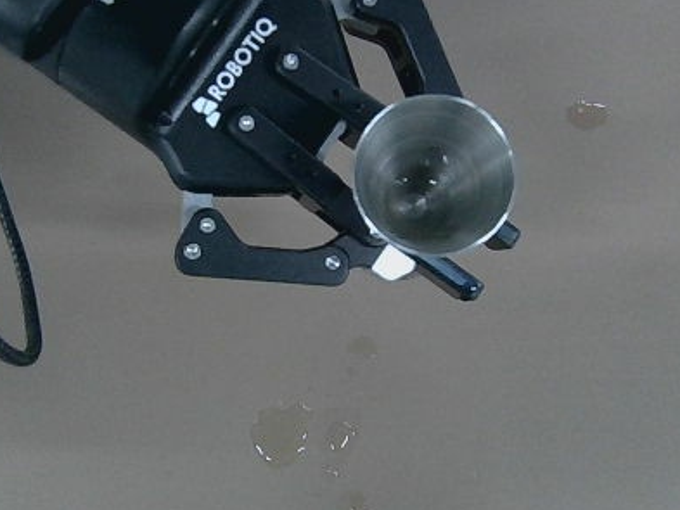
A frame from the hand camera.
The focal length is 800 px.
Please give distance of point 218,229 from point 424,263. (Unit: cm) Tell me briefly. About 7 centimeters apart.
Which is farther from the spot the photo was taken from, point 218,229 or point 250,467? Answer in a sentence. Point 250,467 is the more distant one.
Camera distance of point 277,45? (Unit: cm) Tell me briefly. Around 26 centimeters.
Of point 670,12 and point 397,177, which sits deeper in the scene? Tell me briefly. Point 670,12, I'd say.
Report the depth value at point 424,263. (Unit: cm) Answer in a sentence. I'd estimate 28 centimeters.
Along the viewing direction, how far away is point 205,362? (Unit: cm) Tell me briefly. Roughly 49 centimeters.
